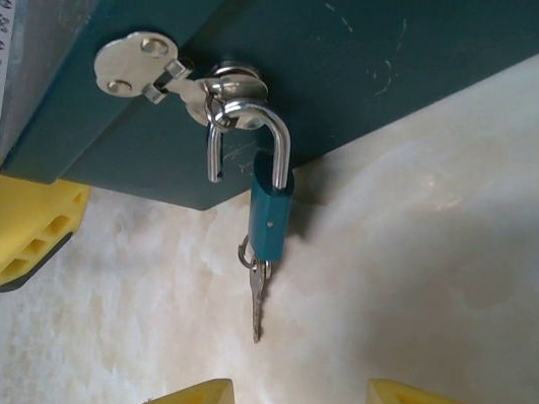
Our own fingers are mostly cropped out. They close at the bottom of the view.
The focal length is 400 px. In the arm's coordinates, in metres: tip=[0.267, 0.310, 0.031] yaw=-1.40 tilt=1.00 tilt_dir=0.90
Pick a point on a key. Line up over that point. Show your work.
Key: pixel (261, 268)
Going straight down, the gripper lands at: (357, 390)
Error right in the picture ≈ -0.033 m
Error up in the picture ≈ 0.037 m
Picture right, in the arm's axes = (cos(yaw), sin(yaw)) = (cos(-1.40), sin(-1.40)) = (0.170, -0.985)
Picture up, in the arm's axes = (-sin(yaw), cos(yaw)) = (0.985, 0.170)
Move = error right × picture right + error up × picture up = -0.033 × (0.170, -0.985) + 0.037 × (0.985, 0.170) = (0.031, 0.039) m
New position = tip + move = (0.267, 0.310) + (0.031, 0.039) = (0.298, 0.349) m
Length of the move = √(0.031² + 0.039²) = 0.050 m
Already lined up (within 0.02 m)? 0.050 ≥ 0.02, so no
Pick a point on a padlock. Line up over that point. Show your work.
Padlock: pixel (270, 207)
Going straight down, the gripper lands at: (357, 390)
Error right in the picture ≈ -0.009 m
Error up in the picture ≈ 0.048 m
Picture right, in the arm's axes = (cos(yaw), sin(yaw)) = (cos(-1.40), sin(-1.40)) = (0.170, -0.985)
Picture up, in the arm's axes = (-sin(yaw), cos(yaw)) = (0.985, 0.170)
Move = error right × picture right + error up × picture up = -0.009 × (0.170, -0.985) + 0.048 × (0.985, 0.170) = (0.046, 0.017) m
New position = tip + move = (0.267, 0.310) + (0.046, 0.017) = (0.313, 0.327) m
Length of the move = √(0.046² + 0.017²) = 0.049 m
Already lined up (within 0.02 m)? 0.049 ≥ 0.02, so no
